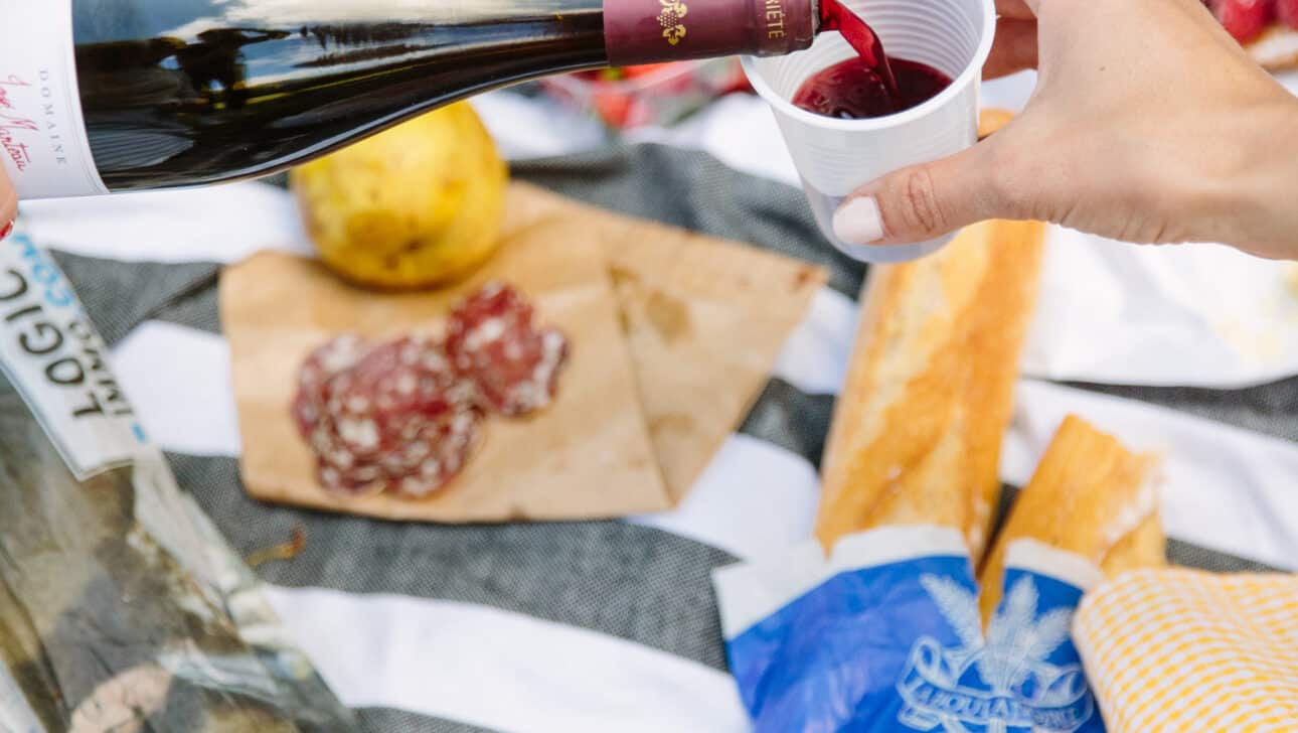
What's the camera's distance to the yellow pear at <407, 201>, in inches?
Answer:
Looks like 23.1 in.
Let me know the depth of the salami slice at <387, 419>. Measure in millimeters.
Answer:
It's roughly 573 mm from the lens.
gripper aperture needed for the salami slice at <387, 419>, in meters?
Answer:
Looks like 0.051 m.
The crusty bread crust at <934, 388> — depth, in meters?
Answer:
I'd say 0.558 m.
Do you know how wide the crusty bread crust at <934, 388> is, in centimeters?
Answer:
roughly 5.6 cm
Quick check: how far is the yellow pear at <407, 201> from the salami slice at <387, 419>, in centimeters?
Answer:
Estimated: 7.7 cm.
